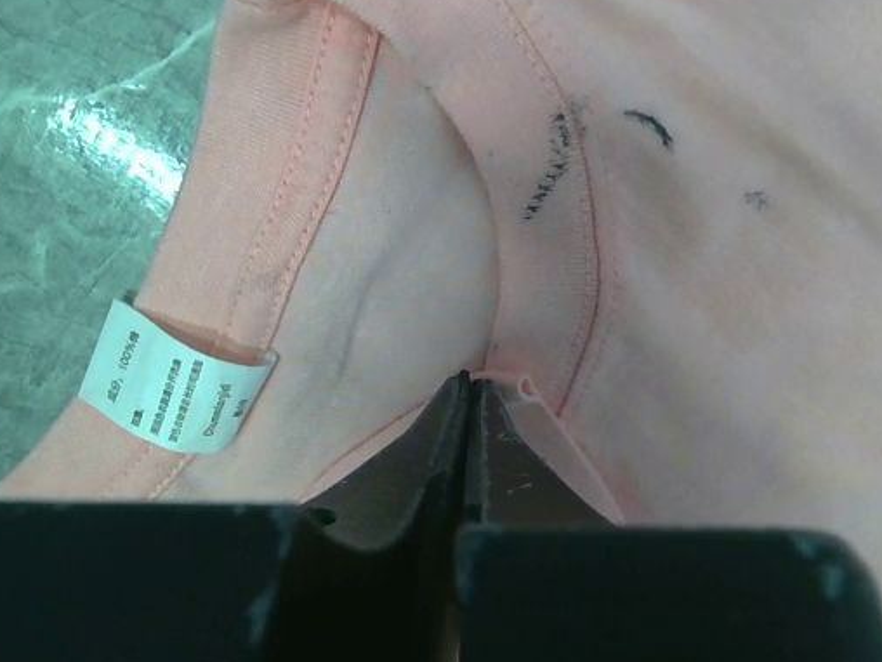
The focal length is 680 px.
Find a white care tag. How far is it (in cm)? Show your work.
Position in the image: (183, 400)
Edges: (92, 358), (246, 410)
Apparent span = √((246 − 92)² + (410 − 358)²) = 163 px
True span ≈ 3.3 cm
Distance from the camera = focal length × true span ÷ apparent span = 680 × 3.3 ÷ 163 = 13.8 cm
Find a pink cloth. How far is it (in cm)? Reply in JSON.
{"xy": [693, 165], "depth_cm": 13.8}
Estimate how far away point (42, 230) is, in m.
0.13
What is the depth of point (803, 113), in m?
0.14
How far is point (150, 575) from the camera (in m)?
0.03
